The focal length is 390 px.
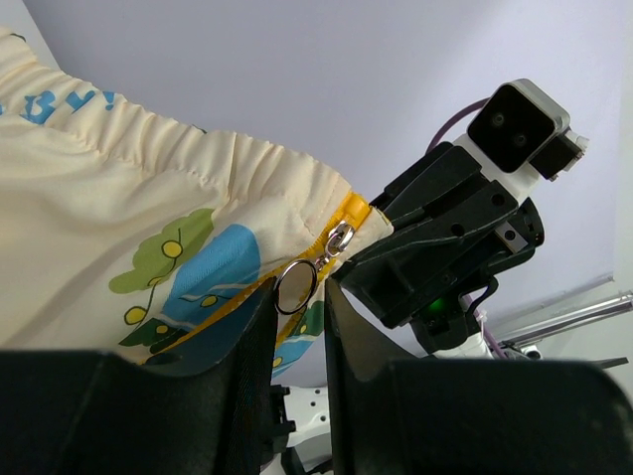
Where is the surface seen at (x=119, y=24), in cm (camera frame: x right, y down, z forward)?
(-27.5, -29.8, 53.8)

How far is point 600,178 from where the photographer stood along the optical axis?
0.747m

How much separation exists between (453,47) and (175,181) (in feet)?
1.948

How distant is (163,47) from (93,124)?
18.83 inches

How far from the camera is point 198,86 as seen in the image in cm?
58.4

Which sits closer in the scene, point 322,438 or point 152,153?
point 152,153

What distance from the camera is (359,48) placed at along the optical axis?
0.586 meters

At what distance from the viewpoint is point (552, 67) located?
640 millimetres

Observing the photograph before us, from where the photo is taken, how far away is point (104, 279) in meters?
0.124

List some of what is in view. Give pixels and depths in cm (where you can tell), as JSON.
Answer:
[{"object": "silver slider", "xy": [338, 238], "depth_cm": 15.1}, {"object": "round pull ring", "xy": [297, 285]}]

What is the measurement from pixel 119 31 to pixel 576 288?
3.291 feet

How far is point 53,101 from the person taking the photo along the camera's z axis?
0.158 m

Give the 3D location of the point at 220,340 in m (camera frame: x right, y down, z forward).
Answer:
(-0.022, 0.023, 0.087)

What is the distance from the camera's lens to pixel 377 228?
165mm

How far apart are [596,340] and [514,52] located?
2.597 ft

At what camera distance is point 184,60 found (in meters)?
0.566

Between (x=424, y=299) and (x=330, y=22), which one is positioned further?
(x=330, y=22)

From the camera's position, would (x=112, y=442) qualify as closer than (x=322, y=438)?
Yes
